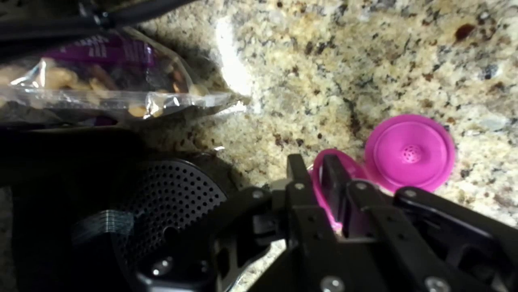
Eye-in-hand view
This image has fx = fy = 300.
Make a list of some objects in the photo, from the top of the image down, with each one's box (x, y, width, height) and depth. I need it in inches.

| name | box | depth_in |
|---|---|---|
| plastic bag of nuts | [0, 29, 229, 95] | 7.2 |
| black perforated basket | [76, 159, 152, 133] | 8.8 |

